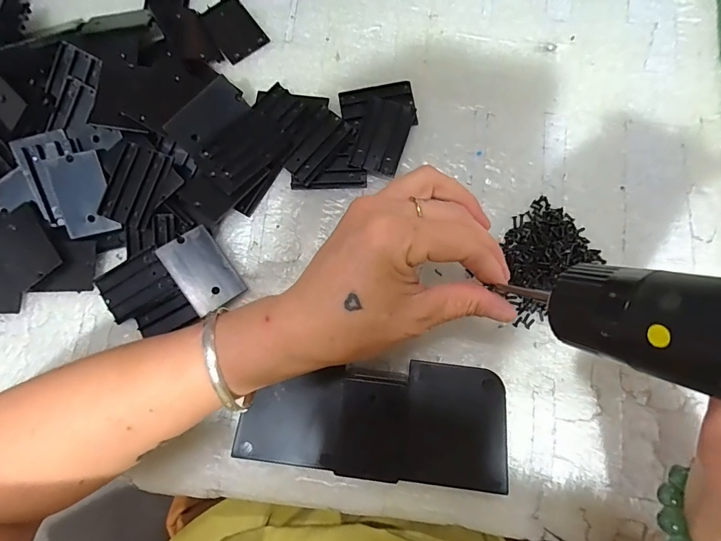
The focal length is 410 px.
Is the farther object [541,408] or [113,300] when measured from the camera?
[113,300]

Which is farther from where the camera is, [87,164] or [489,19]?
[489,19]

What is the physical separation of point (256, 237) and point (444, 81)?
184 mm

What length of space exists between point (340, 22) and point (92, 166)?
214mm

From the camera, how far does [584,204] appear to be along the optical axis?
0.945 feet

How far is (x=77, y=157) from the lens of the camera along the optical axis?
289mm

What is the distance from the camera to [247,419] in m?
0.259

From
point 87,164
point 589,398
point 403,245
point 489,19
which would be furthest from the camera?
point 489,19

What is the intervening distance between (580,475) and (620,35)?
0.314 metres

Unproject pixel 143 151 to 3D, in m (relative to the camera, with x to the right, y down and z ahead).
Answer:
(-0.148, -0.081, 0.284)

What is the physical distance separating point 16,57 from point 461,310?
0.357m

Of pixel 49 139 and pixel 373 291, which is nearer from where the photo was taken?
pixel 373 291

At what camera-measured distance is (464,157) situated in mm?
301

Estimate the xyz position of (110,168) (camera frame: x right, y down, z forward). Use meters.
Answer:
(-0.173, -0.071, 0.290)

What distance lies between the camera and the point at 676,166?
0.941 feet

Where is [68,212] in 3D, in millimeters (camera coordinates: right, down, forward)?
(-207, -41, 296)

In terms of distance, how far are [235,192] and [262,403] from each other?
141 mm

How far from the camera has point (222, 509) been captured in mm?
359

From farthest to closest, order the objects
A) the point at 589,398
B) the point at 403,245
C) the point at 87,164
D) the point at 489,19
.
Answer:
the point at 489,19 > the point at 87,164 > the point at 589,398 > the point at 403,245

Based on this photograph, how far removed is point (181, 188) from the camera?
288mm

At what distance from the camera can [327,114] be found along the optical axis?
303 millimetres

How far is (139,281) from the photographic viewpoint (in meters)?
0.287

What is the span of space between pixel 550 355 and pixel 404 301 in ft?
0.463
